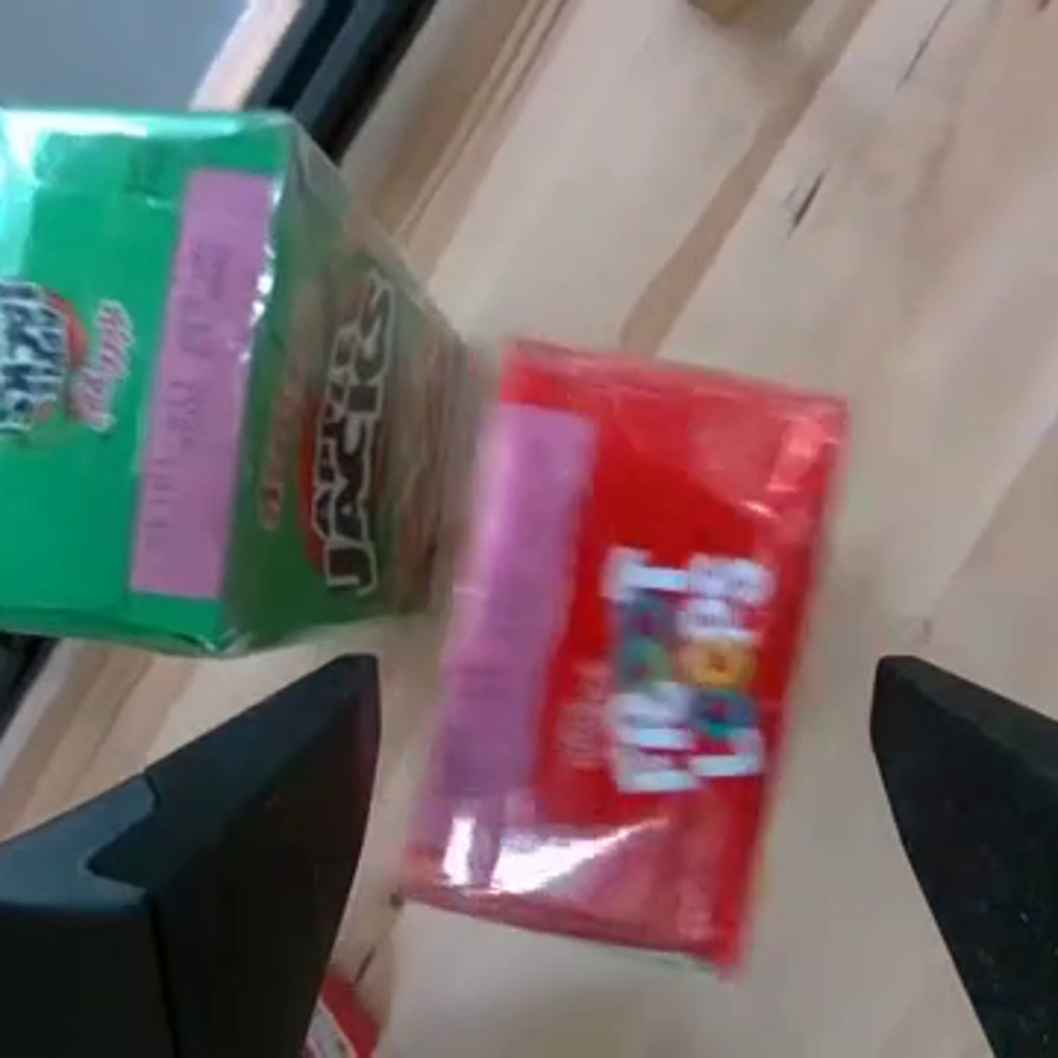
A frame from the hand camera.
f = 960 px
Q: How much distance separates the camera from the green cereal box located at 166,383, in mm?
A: 121
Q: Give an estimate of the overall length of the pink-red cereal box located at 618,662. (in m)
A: 0.072
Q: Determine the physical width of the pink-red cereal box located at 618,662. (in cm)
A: 4.3
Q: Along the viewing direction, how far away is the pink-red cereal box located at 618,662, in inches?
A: 4.6
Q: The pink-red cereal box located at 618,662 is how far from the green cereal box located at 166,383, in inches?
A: 2.6
